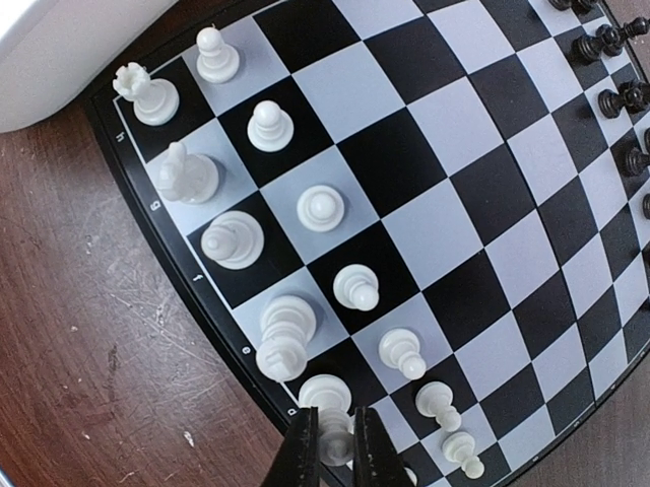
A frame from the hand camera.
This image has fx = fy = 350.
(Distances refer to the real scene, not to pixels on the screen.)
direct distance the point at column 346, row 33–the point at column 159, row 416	187 millimeters
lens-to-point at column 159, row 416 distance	136 millimeters
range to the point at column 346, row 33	117 millimeters
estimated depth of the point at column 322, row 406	116 millimeters
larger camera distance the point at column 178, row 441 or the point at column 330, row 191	The point at column 178, row 441
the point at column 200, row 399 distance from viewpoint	137 millimeters
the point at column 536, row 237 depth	130 millimeters
